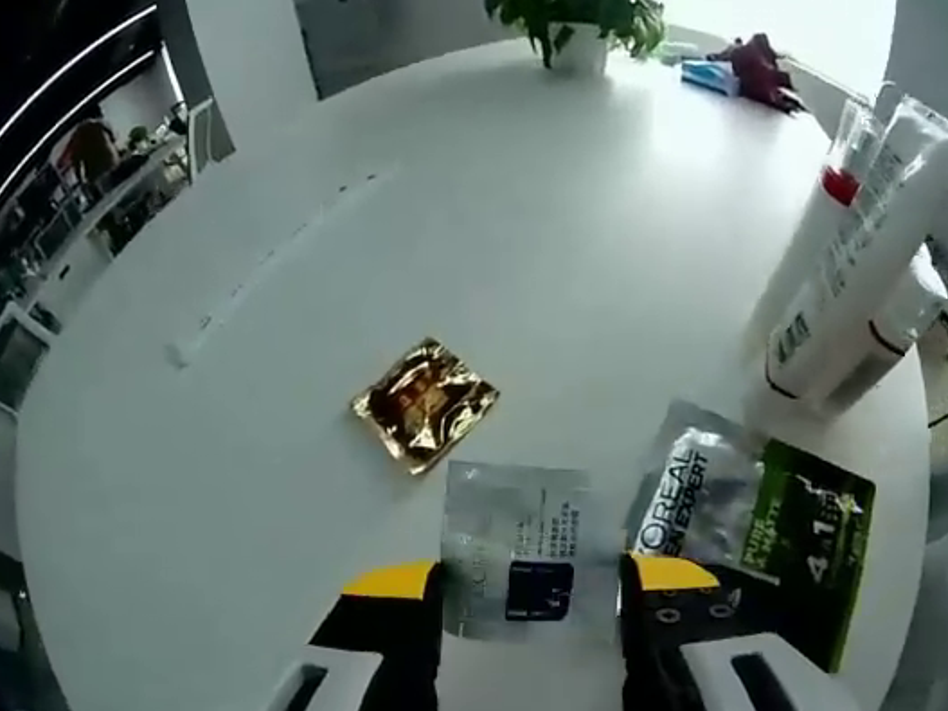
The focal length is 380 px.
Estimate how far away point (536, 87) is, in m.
0.541
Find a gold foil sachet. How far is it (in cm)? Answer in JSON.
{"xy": [432, 398], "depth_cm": 20.8}
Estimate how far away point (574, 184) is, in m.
0.322
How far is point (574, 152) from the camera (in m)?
0.364
